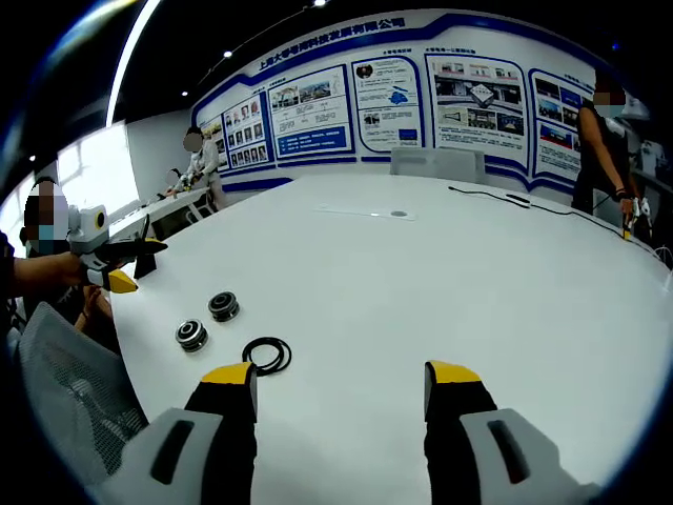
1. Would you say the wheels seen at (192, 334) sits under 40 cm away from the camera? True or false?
True
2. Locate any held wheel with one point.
I can't see the held wheel here.
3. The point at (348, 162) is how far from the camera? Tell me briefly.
Depth: 229.9 cm.
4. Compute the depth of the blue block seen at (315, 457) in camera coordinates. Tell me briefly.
There isn't a blue block in this view.
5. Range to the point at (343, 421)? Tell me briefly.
That's 14.2 cm.
